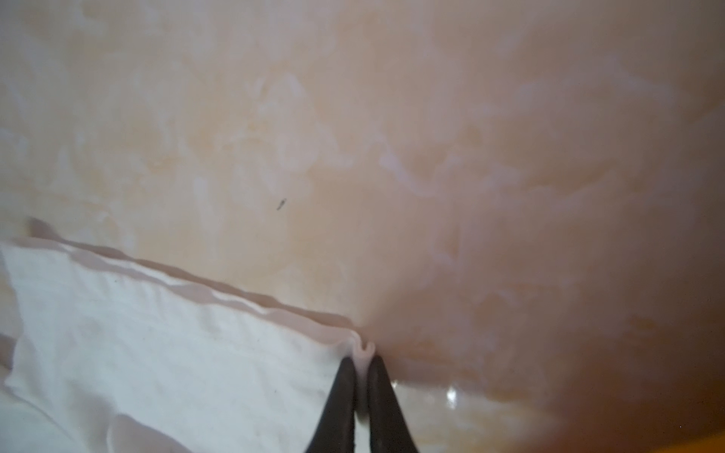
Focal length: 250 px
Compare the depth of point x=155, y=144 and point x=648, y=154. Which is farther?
Point x=155, y=144 is farther.
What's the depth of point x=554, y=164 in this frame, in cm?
Looks like 7.2 cm.
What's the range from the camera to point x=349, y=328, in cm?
Looks like 9.5 cm.
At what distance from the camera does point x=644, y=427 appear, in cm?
8.0 cm.
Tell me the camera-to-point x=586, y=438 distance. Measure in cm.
About 8.4 cm.
